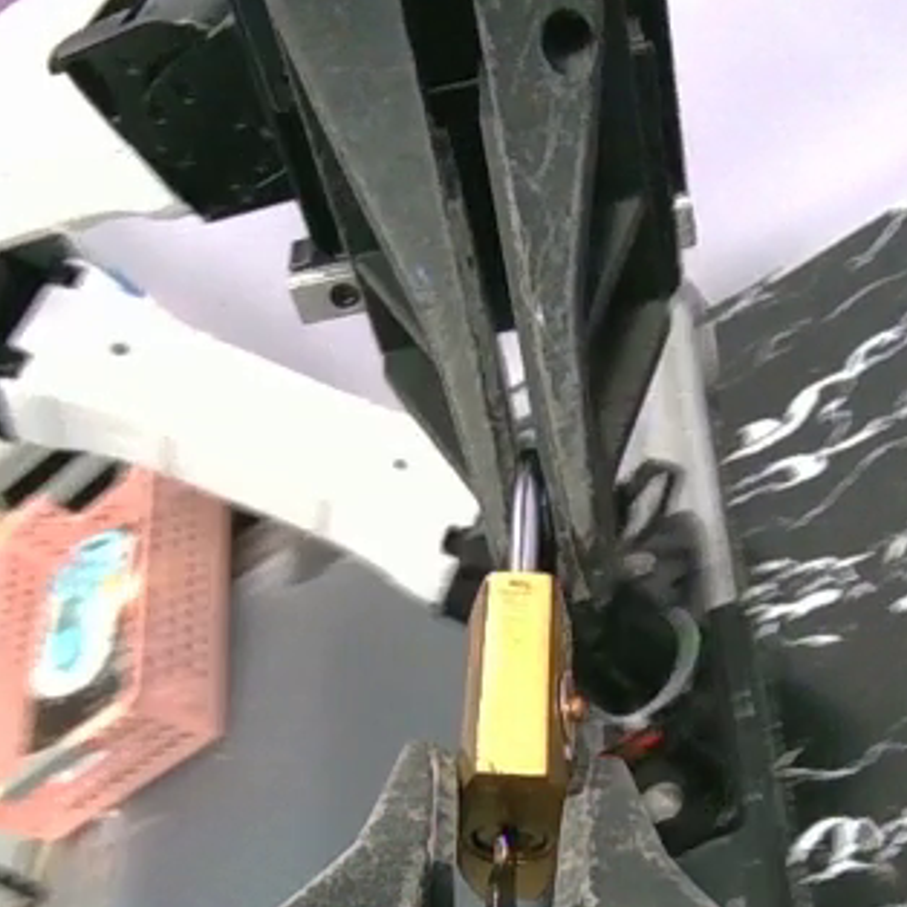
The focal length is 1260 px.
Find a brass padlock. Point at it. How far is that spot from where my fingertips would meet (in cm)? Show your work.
Where the fingertips would meet: pixel (525, 782), depth ≈ 14.9 cm
Brass padlock: pixel (515, 723), depth ≈ 12.8 cm
Forward = object depth - fingertip depth = 12.8 - 14.9 = -2.1 cm
Right of the fingertips ≈ 0.0 cm
Down from the fingertips ≈ -0.8 cm
Straight-line distance = √(forward² + right² + down²) = √((-2.1)² + 0.0² + (-0.8)²) = 2.2 cm
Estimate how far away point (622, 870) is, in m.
0.104
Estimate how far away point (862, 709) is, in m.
0.542
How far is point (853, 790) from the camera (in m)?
0.522
